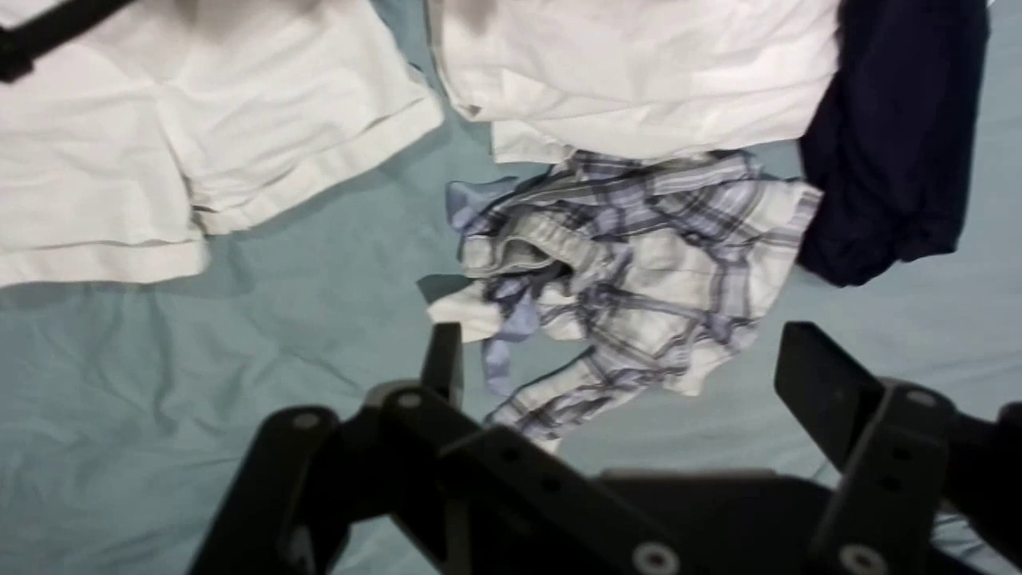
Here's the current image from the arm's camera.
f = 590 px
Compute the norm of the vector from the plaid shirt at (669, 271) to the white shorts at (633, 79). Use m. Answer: Approximately 0.210 metres
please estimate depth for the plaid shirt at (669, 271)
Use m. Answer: Approximately 0.603 metres
